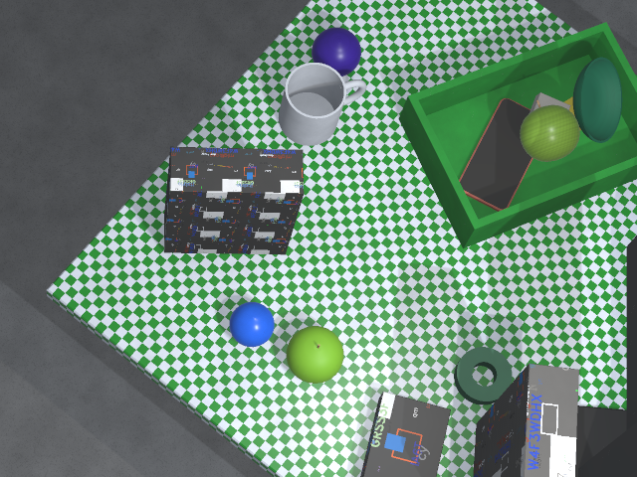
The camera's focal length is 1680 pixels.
The range from the camera to the mug at [315, 102] is 225 cm.
The phone at [498, 158] appears at a camera distance of 224 cm.
Relative to the camera, the box at [232, 200] sits at a depth of 198 cm.
Looking at the spot at [170, 158] and the spot at [524, 8], the one further back is the spot at [524, 8].
The camera is separated from the ball at [252, 324] by 208 cm.
